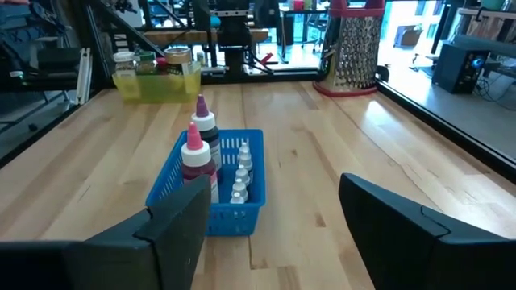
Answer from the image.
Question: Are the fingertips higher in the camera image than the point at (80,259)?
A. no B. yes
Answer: B.

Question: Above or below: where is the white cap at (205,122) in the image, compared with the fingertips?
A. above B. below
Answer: A.

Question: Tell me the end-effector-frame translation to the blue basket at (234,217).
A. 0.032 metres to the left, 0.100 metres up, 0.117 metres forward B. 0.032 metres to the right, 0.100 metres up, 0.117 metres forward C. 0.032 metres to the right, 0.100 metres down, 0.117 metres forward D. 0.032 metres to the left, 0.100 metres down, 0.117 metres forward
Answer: D.

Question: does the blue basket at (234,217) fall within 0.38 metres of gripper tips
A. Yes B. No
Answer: A.

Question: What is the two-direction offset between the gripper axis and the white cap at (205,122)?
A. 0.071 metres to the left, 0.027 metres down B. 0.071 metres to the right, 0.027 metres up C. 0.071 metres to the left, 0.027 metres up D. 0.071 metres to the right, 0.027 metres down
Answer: A.

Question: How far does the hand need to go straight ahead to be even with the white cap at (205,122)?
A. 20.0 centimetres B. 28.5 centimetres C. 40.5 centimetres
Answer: A.

